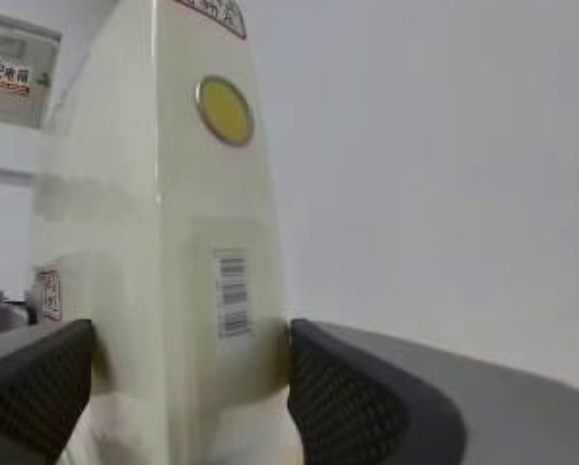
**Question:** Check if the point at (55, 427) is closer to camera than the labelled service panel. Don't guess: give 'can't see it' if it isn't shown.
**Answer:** Yes.

